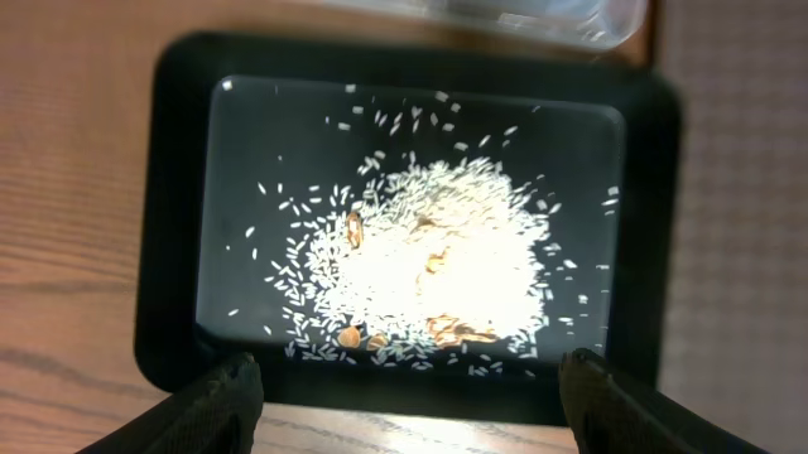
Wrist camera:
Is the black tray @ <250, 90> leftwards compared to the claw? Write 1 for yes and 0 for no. 1
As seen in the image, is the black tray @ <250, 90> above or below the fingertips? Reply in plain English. The black tray @ <250, 90> appears above the fingertips in the image.
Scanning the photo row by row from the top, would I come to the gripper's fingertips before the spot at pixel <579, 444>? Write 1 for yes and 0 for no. 1.
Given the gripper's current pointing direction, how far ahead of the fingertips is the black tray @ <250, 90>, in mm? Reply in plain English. The axial distance from the jaws to the black tray @ <250, 90> is 184 millimetres.
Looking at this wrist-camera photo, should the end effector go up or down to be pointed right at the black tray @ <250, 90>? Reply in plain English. For the fingers to point right at the black tray @ <250, 90>, the wrist-cam view says move up.
